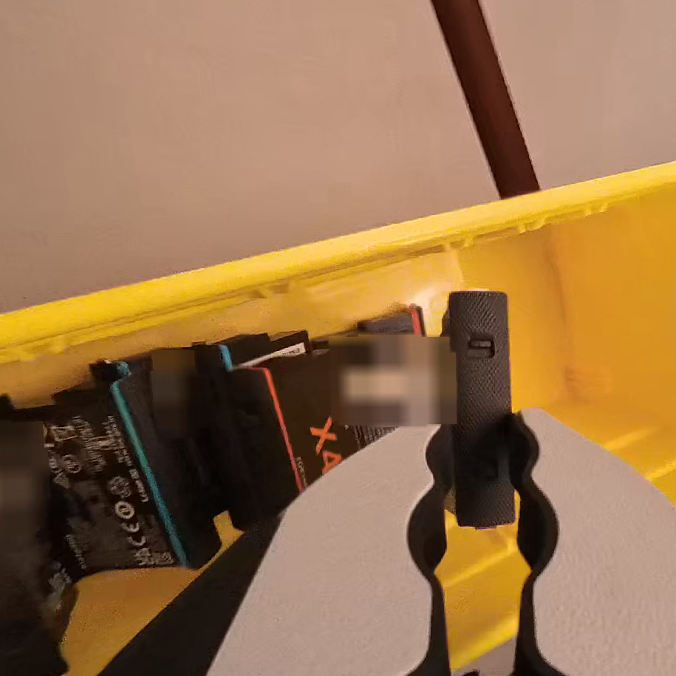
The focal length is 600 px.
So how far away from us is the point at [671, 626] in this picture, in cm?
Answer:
6.2cm
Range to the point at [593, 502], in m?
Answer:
0.087m
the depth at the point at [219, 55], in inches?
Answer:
8.4in
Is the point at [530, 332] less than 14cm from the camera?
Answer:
No
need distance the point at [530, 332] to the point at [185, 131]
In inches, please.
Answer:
5.7in
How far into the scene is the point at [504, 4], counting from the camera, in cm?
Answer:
23.8cm
